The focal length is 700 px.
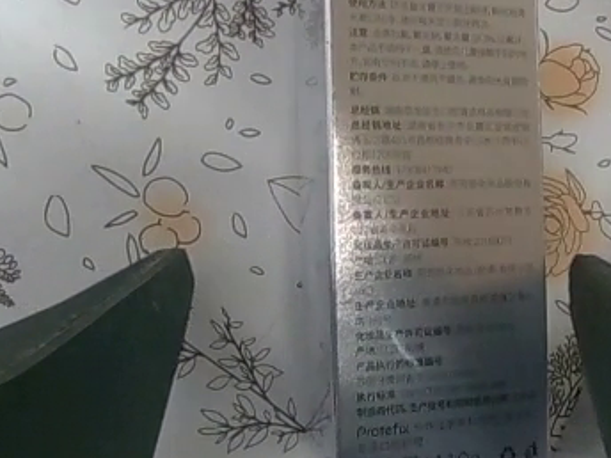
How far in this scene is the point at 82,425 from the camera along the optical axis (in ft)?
0.35

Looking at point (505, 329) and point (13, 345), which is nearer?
point (13, 345)

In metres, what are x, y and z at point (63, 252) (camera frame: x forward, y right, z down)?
(0.157, -0.052, 0.005)

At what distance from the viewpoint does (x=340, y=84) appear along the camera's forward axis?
12.6 centimetres

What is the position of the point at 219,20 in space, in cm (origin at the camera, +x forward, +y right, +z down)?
(16.1, -2.0, -4.8)

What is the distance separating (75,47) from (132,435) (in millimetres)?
84

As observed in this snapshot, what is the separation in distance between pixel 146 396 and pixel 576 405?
107 mm

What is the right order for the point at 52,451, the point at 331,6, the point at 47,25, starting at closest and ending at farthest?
the point at 52,451 → the point at 331,6 → the point at 47,25

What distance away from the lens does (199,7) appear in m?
0.16

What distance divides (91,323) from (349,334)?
0.145 ft

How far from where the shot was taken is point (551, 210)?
173 mm

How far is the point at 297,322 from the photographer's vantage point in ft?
0.54

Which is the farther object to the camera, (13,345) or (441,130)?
(441,130)

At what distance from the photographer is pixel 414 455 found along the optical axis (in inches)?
5.09

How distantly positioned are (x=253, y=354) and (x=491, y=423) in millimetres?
57

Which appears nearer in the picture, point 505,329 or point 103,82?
point 505,329

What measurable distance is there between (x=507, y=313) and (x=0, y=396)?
0.09 metres

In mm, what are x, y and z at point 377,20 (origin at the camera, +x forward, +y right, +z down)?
(127, 13, -39)

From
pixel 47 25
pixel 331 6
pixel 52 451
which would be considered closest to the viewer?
pixel 52 451

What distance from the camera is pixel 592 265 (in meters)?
0.13

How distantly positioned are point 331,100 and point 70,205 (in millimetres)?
66

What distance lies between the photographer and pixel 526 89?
13.1 centimetres

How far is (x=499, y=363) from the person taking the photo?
131mm
